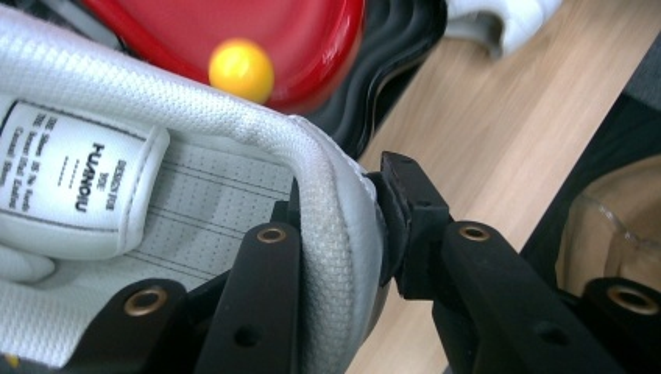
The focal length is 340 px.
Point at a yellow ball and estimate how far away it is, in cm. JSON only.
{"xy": [242, 70], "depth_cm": 15.3}
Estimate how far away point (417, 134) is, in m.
0.49
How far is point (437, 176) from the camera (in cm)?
47.6
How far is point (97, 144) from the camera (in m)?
0.12
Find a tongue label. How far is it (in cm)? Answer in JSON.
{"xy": [74, 179], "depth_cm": 11.8}
